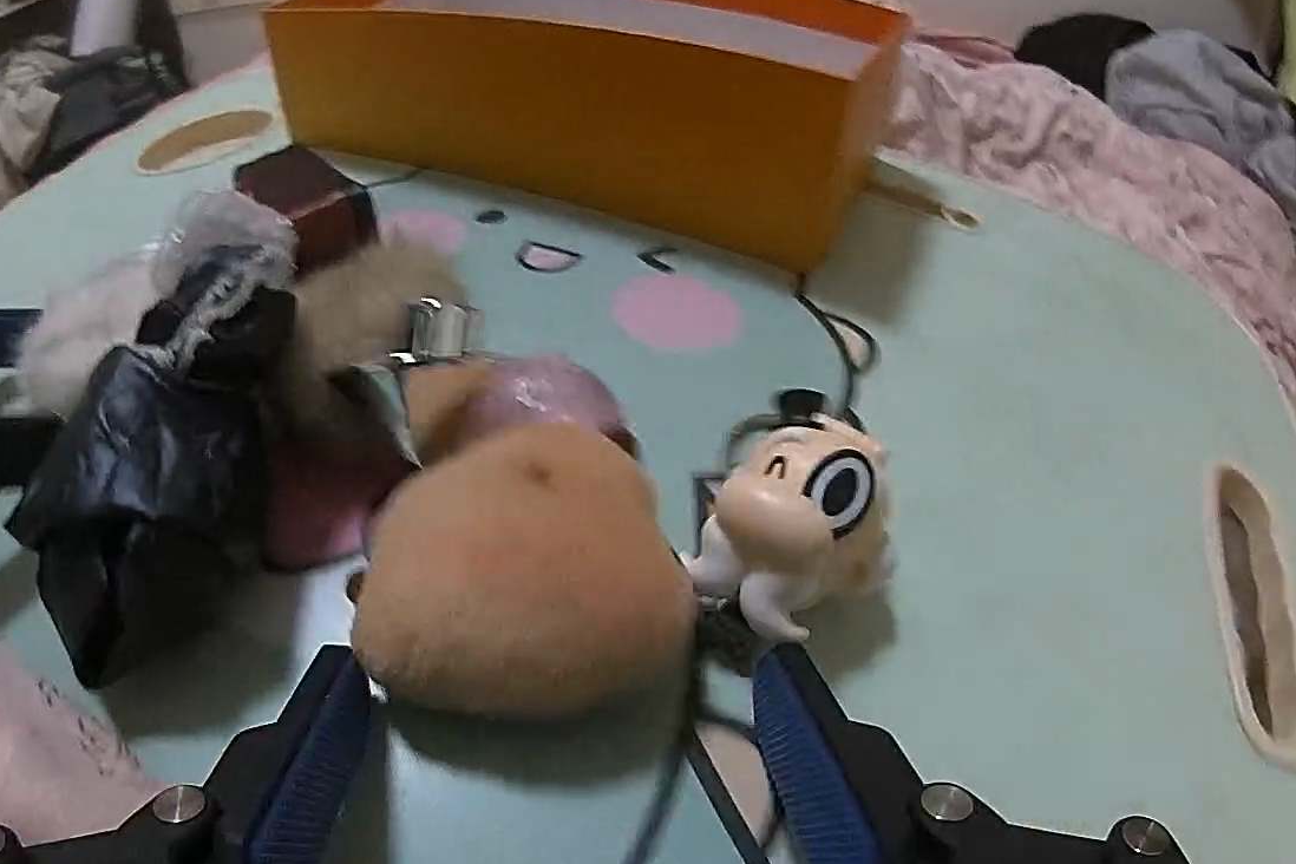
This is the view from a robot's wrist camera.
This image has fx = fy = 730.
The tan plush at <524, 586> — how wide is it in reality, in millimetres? About 50 millimetres.
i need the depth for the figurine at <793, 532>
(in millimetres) About 106 millimetres.
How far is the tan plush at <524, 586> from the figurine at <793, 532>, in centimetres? About 4.1 centimetres.
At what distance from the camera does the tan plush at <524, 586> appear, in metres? About 0.102 metres.
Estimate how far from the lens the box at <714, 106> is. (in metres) About 0.185 metres.
